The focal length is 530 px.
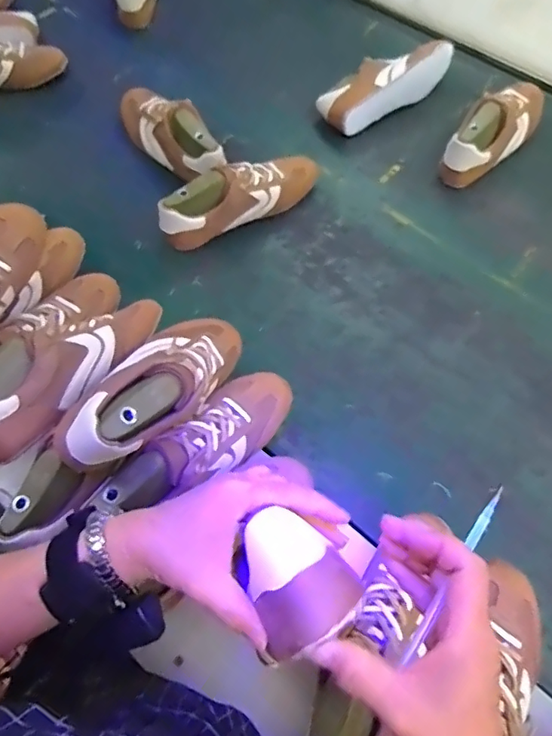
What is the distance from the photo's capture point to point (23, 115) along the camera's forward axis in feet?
3.277

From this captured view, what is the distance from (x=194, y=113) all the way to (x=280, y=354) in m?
0.421

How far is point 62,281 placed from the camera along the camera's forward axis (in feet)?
2.381

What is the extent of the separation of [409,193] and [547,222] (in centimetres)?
22.1

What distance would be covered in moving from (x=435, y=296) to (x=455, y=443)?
21.3 centimetres

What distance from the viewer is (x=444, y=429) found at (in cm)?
71.8

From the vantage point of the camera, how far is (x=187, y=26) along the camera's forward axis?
1116mm

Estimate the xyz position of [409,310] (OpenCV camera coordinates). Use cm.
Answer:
(19.2, -8.3, 76.8)

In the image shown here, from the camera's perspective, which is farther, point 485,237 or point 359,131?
point 359,131

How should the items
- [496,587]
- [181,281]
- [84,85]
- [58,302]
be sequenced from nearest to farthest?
[496,587]
[58,302]
[181,281]
[84,85]

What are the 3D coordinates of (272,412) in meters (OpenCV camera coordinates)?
(-0.004, 0.050, 0.602)

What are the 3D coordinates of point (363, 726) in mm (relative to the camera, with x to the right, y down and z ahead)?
(72, 294, 438)

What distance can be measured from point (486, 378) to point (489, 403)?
34 mm

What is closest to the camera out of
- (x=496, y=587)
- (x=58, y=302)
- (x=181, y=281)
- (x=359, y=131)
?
(x=496, y=587)

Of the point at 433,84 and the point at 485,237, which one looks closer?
the point at 485,237

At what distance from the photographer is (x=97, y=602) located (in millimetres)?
368

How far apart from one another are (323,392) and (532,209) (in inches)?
18.92

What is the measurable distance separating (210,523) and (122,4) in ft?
3.608

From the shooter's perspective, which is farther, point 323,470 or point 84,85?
point 84,85

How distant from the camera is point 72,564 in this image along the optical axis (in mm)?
359

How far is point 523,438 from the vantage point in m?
0.706

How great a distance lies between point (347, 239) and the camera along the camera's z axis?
824mm

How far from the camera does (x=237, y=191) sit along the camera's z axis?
77.7 cm
